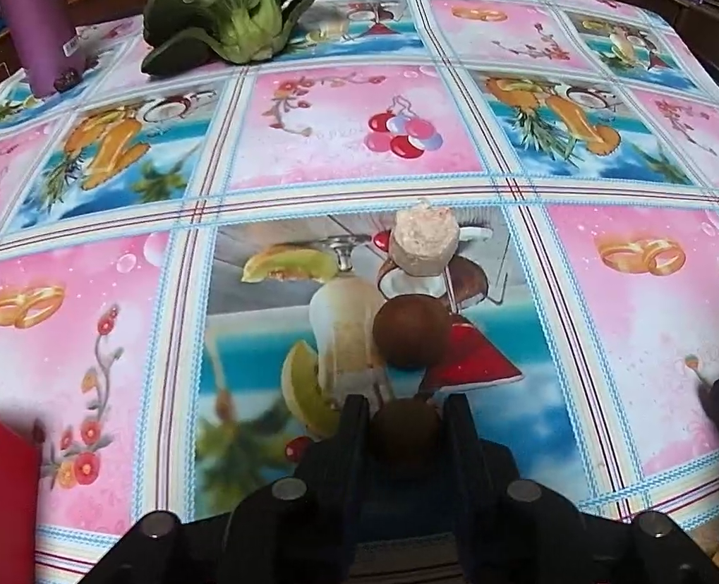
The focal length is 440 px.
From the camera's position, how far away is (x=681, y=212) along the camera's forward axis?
0.18 metres

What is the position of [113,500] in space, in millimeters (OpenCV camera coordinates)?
(-80, 64, 110)

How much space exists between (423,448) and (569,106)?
24.0cm

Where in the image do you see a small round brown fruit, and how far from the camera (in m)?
(406, 432), 0.103 m

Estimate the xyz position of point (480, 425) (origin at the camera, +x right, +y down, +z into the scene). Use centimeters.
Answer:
(3.6, 4.1, 12.4)

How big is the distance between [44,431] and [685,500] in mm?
225

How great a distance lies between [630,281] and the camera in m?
0.15

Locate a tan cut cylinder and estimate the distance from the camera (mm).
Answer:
(425, 242), 145 mm

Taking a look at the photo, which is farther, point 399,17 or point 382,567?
point 399,17

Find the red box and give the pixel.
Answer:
(13,471)

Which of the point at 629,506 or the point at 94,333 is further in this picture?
the point at 94,333

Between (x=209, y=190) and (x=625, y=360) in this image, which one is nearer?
(x=625, y=360)

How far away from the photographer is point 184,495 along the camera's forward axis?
4.42 inches

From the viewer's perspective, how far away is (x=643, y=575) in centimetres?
4.6

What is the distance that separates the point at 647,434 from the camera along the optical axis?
11.7 centimetres

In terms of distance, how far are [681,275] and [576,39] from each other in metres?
0.28

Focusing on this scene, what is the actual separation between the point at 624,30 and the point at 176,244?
1.504 ft

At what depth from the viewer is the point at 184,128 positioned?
0.22m

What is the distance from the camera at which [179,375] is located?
0.14 metres

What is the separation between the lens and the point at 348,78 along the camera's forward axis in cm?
25.1

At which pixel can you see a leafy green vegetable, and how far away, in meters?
(228, 9), 0.228 meters
